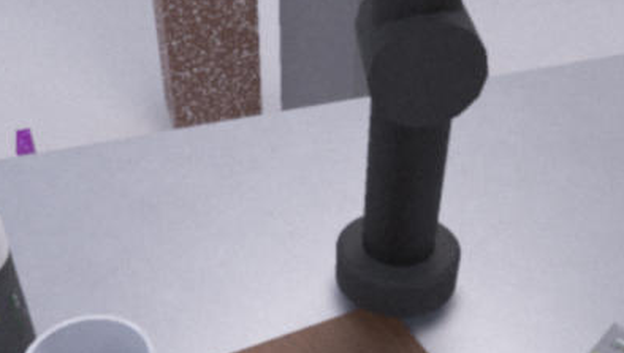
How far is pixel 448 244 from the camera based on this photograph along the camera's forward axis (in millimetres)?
591

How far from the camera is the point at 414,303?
56.7 centimetres

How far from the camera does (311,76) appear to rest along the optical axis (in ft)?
6.496

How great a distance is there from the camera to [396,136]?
51.2cm

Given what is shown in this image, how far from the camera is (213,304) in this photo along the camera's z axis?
1.927 ft

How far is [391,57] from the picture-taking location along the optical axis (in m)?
0.465
